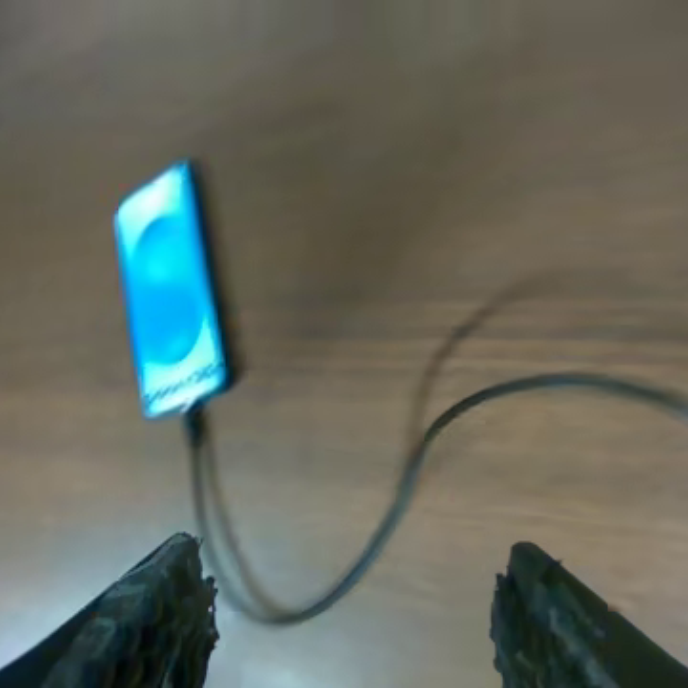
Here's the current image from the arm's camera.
### How far does the phone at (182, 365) sit to either side of the jaws?
Left: 11.2 centimeters.

### Depth estimate for the phone, please.
Approximately 39.2 centimeters.

